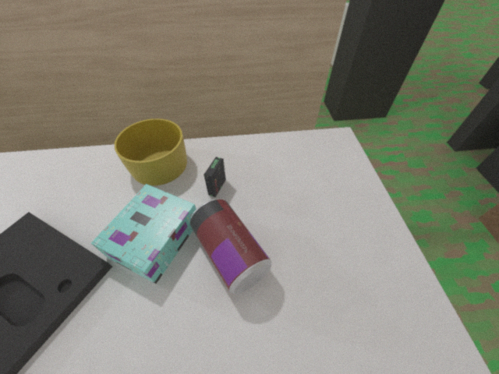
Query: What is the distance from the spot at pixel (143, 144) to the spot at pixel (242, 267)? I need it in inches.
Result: 13 in
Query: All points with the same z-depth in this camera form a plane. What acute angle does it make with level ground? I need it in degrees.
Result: 39 deg
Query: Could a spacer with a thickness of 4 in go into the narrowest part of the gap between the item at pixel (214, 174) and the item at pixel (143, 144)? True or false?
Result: False
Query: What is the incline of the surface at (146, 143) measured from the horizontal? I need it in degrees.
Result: 83 deg
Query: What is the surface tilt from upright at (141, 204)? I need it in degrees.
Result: 90 deg
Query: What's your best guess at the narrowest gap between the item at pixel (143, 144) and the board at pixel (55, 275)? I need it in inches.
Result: 5 in
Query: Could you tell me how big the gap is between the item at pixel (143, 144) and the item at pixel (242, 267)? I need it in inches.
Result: 5 in
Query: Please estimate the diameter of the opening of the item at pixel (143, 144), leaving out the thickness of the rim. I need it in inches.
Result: 4 in
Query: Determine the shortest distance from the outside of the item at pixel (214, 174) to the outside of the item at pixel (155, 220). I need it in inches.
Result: 2 in
